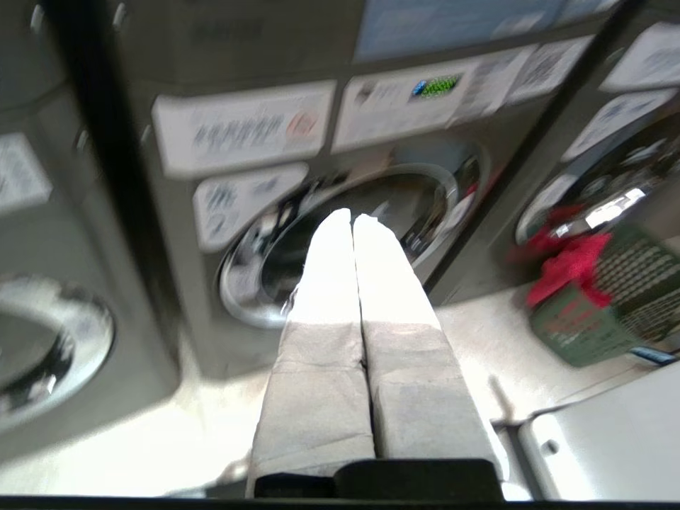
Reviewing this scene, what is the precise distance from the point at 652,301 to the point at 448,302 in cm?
66.4

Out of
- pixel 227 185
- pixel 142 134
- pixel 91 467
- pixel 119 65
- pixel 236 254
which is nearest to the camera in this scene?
pixel 119 65

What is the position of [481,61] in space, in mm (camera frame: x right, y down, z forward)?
(174, -241, 590)

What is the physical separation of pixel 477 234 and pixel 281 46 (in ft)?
2.756

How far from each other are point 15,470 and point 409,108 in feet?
3.827

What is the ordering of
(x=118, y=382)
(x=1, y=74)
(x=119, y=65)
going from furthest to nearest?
(x=118, y=382)
(x=119, y=65)
(x=1, y=74)

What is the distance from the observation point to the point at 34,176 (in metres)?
0.452

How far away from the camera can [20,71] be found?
0.369m

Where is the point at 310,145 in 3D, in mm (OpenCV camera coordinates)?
(-38, -137, 582)

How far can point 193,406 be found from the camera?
3.820 ft

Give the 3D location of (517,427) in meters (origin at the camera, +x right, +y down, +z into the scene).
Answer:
(0.519, 0.507, 1.390)

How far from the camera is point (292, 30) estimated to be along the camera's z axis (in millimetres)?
434

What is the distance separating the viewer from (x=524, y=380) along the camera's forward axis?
1460 millimetres

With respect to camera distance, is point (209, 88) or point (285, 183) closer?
point (209, 88)

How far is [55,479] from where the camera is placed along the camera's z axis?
103.1 centimetres

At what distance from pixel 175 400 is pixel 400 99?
95.0cm

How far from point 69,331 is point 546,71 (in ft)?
2.724

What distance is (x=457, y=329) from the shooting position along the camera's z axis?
1.484m

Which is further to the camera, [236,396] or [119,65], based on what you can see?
[236,396]

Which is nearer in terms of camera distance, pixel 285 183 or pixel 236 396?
pixel 285 183

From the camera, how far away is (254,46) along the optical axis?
433mm

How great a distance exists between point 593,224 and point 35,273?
4.334 ft

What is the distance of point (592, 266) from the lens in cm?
132.9
